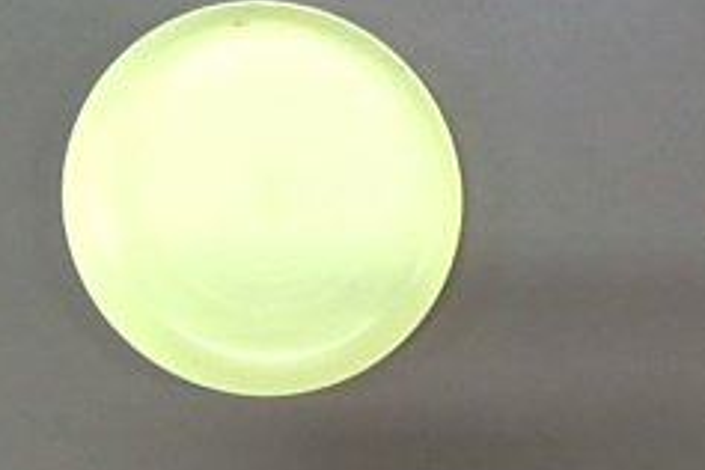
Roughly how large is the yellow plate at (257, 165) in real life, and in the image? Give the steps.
True size ≈ 18.8 cm
Opposite edges: (63, 199), (462, 199)
Size in pixels = 462 - 63 = 399 px
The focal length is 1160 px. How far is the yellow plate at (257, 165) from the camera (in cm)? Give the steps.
Distance = focal length * true size / size in pixels = 1160 * 18.8 / 399 = 54.7 cm
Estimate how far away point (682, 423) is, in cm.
57.1
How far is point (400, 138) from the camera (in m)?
0.55
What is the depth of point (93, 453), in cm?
57.1
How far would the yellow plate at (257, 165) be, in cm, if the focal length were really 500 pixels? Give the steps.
Distance = focal length * true size / size in pixels = 500 * 18.8 / 399 = 23.6 cm
